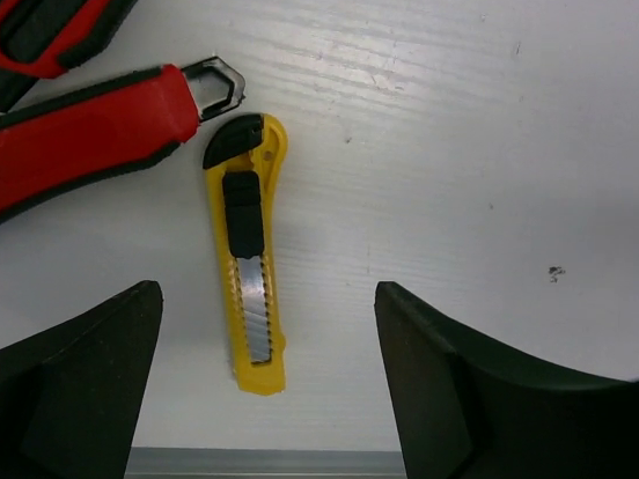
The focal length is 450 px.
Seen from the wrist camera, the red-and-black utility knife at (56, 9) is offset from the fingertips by 6.7 centimetres left.
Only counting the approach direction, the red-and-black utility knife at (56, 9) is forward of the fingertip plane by 6.5 centimetres.
